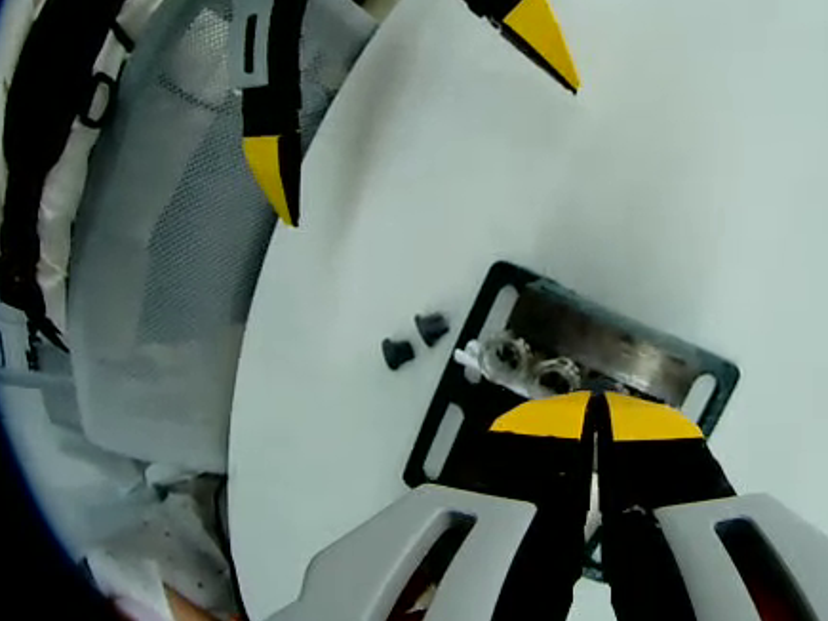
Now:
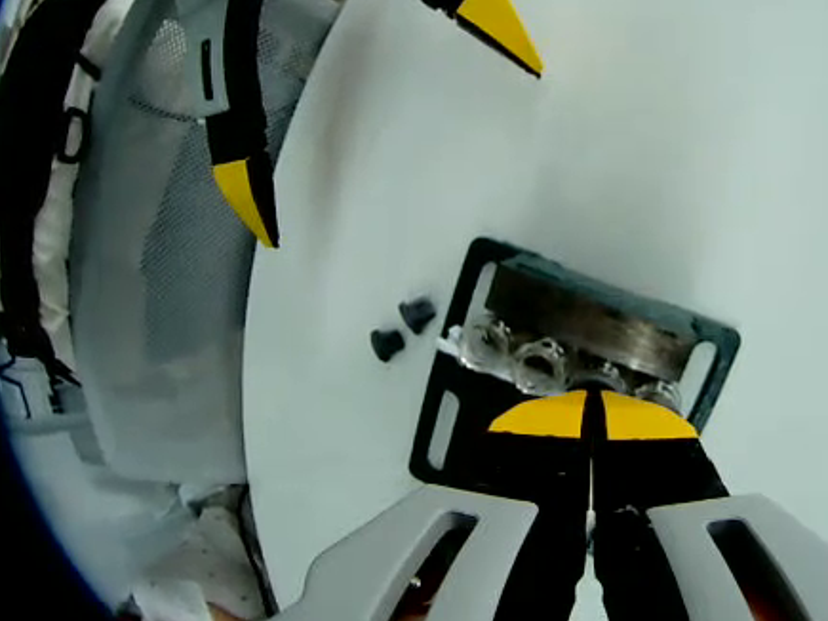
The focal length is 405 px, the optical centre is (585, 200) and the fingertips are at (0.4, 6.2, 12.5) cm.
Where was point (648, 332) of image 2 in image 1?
[657, 357]
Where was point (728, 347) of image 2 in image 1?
[727, 380]
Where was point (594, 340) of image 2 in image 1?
[608, 362]
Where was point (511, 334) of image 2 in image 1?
[530, 351]
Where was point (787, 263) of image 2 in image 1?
[790, 300]
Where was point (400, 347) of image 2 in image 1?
[410, 358]
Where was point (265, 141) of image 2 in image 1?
[298, 124]
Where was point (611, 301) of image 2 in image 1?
[625, 327]
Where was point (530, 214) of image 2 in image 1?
[548, 235]
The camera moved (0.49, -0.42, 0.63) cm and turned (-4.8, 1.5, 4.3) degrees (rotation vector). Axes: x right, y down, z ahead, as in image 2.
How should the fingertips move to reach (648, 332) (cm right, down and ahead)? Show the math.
Match in image 1: (657, 357)
Lens distortion: too large to triangulate
Depth by eye ≈ 14.0 cm
Right of the camera ≈ 2.3 cm
Down from the camera ≈ 4.8 cm
From the fingertips = (right, down, depth) - fingertips = (2.3, 4.8, 14.0) - (0.4, 6.2, 12.5) = (1.9, -1.4, 1.5) cm
Between the fingers? maybe
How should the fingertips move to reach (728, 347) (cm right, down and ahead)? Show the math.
Match in image 1: (727, 380)
Lens distortion: too large to triangulate
Depth by eye ≈ 17.2 cm
Right of the camera ≈ 6.7 cm
Down from the camera ≈ 6.9 cm
From the fingertips = (right, down, depth) - fingertips = (6.7, 6.9, 17.2) - (0.4, 6.2, 12.5) = (6.3, 0.7, 4.7) cm
Between the fingers? no
